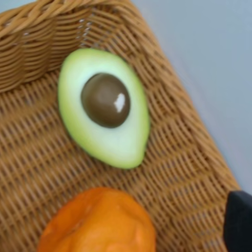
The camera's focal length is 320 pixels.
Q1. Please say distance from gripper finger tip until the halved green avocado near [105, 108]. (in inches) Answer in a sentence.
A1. The gap from the gripper tips to the halved green avocado near [105, 108] is around 3.6 inches.

